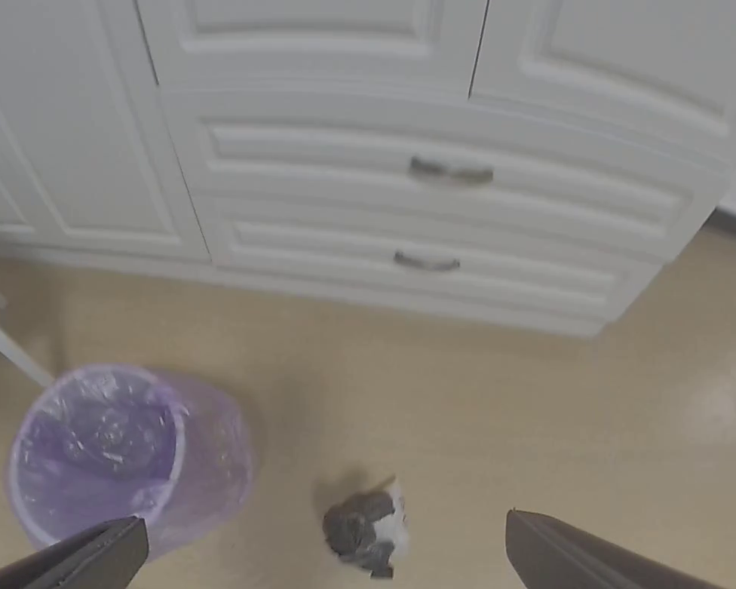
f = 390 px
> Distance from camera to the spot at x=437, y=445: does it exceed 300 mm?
Yes
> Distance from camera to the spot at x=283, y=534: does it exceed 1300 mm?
No
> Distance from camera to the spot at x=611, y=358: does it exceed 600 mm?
Yes
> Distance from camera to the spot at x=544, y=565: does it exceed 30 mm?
Yes
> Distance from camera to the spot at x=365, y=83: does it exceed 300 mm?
Yes
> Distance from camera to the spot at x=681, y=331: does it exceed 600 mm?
Yes
